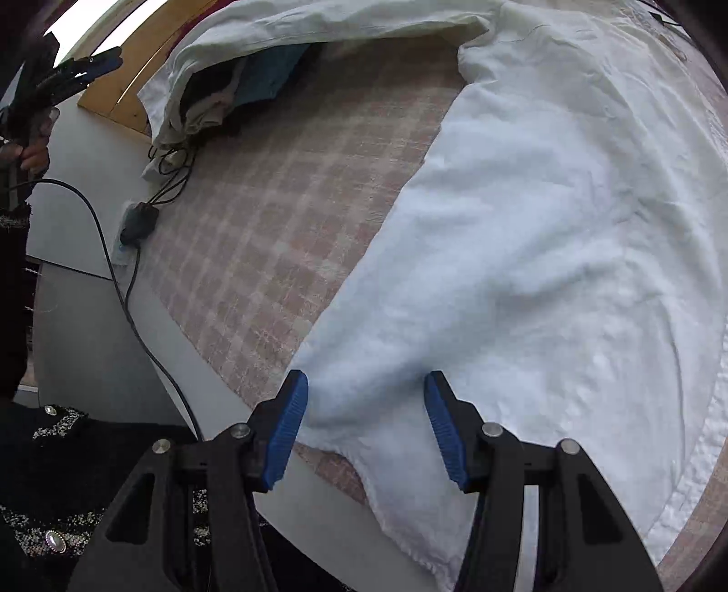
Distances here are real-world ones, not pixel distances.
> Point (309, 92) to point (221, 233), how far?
approx 19.0cm
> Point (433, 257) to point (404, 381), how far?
approx 6.0cm
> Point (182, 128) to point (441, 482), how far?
approx 41.0cm
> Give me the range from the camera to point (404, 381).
It's 12.9cm away.
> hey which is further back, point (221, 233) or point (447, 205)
Probably point (221, 233).
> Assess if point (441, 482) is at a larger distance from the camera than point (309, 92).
No
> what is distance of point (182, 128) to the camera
Depth: 23.2cm.
